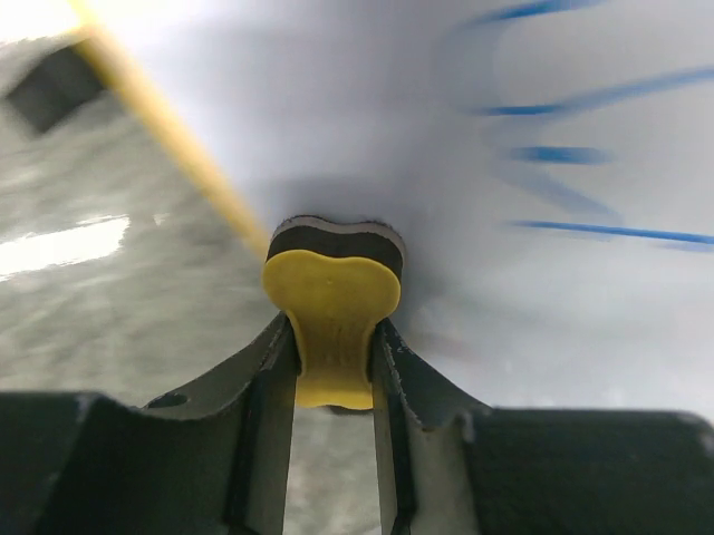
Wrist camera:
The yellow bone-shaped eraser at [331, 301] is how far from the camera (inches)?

4.8

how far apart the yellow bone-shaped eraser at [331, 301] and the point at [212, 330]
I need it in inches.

3.1

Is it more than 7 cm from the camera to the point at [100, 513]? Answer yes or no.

No

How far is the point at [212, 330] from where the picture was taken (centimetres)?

18.0

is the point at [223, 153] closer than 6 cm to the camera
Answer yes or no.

No

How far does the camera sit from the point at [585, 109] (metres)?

0.116

